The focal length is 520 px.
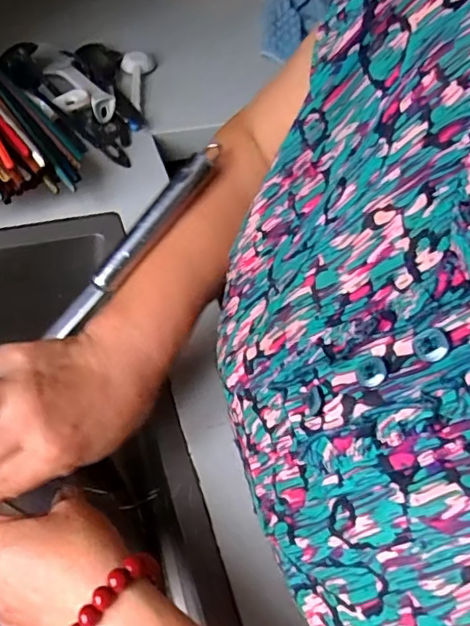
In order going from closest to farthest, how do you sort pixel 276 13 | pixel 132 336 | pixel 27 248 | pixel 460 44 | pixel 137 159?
pixel 460 44
pixel 132 336
pixel 27 248
pixel 137 159
pixel 276 13

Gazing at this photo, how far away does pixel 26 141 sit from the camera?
1.514 feet

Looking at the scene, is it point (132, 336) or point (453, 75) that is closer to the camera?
point (453, 75)

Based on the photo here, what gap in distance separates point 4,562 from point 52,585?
31 mm

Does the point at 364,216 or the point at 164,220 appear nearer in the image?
the point at 364,216

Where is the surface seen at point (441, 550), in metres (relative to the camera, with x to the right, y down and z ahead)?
(0.062, 0.077, 0.196)

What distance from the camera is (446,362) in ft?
0.675

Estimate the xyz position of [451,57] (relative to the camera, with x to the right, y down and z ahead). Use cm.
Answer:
(7.1, -9.2, 20.7)

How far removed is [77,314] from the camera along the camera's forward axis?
1.066 ft

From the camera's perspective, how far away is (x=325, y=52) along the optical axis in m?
0.276

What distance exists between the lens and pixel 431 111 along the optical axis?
8.47 inches

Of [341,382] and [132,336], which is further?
[132,336]

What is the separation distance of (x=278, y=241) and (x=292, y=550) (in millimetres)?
149

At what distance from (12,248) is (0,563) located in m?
0.303

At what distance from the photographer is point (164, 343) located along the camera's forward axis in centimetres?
32.0

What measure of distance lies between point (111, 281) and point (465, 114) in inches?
8.11

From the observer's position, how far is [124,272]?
12.90 inches

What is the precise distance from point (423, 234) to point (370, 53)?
0.291 feet

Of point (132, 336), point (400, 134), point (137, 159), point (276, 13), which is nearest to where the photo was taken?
point (400, 134)

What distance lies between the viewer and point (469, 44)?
0.202 m

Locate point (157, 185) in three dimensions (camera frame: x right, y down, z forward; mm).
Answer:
(-90, -138, 543)

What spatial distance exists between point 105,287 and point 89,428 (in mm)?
91

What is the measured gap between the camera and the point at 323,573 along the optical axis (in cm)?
23.5
